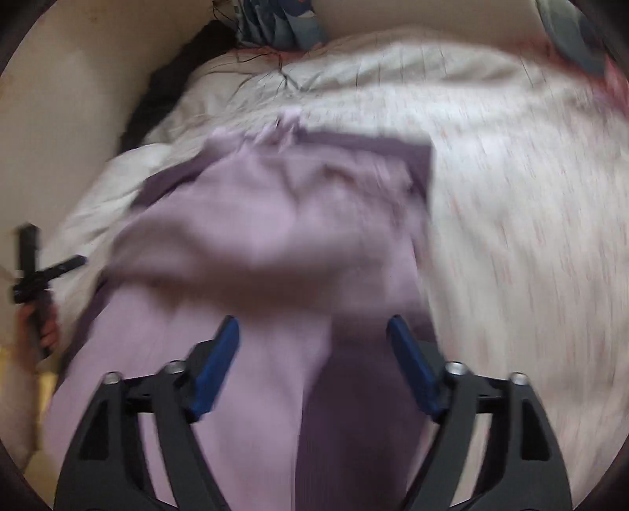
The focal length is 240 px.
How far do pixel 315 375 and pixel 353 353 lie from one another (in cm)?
3.2

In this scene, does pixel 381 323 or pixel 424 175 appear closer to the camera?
pixel 381 323

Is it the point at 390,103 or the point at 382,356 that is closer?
the point at 382,356

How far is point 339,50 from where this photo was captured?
0.527m

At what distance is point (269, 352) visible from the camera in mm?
182

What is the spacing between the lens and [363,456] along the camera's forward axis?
0.119 m

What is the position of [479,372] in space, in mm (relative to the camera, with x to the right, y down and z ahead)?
(108, 74, 118)

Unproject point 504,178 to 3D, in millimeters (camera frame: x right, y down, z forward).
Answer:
(196, -82, 184)

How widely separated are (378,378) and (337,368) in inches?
1.19

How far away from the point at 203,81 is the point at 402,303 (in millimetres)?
919

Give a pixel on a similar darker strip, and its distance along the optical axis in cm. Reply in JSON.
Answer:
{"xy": [337, 432], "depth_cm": 13.5}

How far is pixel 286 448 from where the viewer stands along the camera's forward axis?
13.8cm

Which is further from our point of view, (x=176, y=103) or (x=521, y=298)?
(x=176, y=103)

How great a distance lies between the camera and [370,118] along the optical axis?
0.321 m

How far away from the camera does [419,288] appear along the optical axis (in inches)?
6.62

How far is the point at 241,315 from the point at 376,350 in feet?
0.382

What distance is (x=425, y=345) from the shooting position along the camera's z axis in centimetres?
8.6

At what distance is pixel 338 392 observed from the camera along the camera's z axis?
0.151 metres
